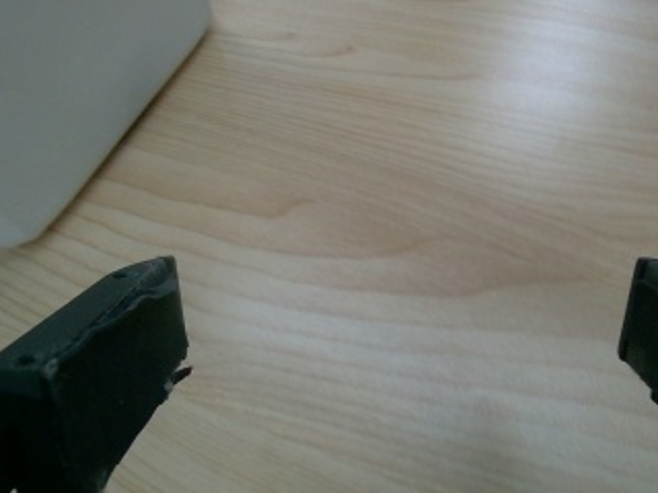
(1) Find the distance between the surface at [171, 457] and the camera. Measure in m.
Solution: 0.137 metres
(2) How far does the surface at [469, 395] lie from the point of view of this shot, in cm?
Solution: 13.8 centimetres
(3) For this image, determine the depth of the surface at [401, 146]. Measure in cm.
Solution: 19.2 centimetres
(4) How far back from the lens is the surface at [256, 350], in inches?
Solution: 6.0 inches
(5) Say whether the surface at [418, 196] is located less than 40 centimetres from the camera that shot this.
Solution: yep
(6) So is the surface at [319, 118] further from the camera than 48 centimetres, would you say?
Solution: nope
